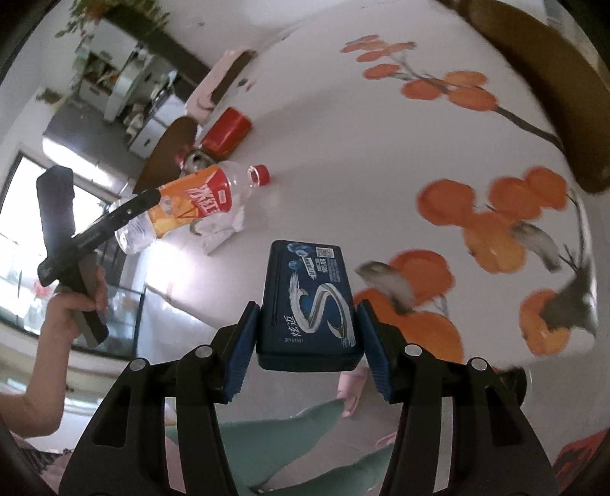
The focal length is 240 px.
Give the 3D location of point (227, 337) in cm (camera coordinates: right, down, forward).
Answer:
(-3.3, 3.7, 8.7)

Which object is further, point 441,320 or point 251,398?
point 251,398

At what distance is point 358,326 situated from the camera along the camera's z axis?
10.9 centimetres

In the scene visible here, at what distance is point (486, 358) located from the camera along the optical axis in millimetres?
121

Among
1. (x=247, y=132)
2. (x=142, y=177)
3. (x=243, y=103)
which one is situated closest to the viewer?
(x=247, y=132)

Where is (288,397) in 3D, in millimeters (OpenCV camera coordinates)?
(-89, 696, 932)

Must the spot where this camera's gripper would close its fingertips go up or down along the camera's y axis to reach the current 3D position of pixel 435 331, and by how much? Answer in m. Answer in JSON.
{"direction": "down", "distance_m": 0.027}

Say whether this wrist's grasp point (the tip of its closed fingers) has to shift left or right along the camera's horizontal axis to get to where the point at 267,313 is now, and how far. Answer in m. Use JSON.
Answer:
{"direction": "left", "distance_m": 0.021}

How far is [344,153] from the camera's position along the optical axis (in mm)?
260

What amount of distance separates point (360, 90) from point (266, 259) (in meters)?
0.281

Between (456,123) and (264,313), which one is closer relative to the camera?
(264,313)

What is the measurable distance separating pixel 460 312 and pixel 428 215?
0.087 m

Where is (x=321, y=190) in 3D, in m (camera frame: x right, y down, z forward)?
(0.015, -0.065, 0.259)

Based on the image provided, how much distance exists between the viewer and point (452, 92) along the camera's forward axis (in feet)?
0.667

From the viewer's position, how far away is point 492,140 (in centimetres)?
16.4

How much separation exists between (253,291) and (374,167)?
0.630 feet

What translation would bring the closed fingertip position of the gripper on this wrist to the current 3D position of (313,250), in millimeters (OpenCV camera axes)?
(3, -35, 24)

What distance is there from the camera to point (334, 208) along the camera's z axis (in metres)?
0.240

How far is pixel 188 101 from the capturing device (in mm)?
666

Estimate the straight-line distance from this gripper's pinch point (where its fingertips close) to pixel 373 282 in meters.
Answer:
0.084

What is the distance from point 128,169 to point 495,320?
2.271 meters

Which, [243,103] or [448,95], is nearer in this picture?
[448,95]

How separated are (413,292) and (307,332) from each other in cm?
10.8

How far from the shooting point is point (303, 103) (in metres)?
0.352

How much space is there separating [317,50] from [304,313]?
623mm

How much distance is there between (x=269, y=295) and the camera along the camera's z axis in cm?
11.9

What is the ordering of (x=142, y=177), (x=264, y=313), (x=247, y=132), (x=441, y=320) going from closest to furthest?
(x=264, y=313) < (x=441, y=320) < (x=247, y=132) < (x=142, y=177)
